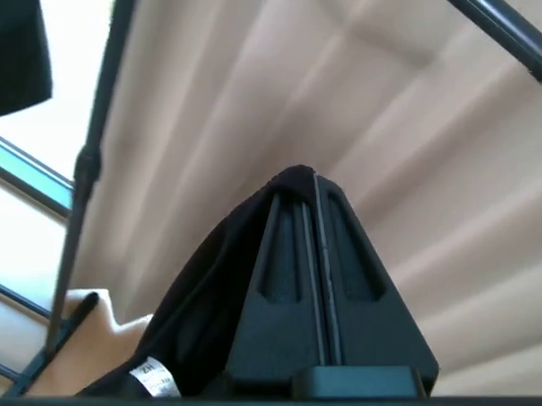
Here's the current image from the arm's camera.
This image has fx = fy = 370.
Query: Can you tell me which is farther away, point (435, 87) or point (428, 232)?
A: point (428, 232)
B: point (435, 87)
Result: A: point (428, 232)
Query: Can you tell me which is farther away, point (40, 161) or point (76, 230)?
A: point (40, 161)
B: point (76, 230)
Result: A: point (40, 161)
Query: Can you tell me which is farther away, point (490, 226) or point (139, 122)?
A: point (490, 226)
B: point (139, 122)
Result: B: point (139, 122)
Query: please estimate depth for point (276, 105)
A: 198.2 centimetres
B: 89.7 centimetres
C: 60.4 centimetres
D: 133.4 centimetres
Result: C: 60.4 centimetres
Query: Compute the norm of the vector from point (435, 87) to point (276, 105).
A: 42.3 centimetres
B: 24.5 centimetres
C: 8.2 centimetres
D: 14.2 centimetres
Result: B: 24.5 centimetres
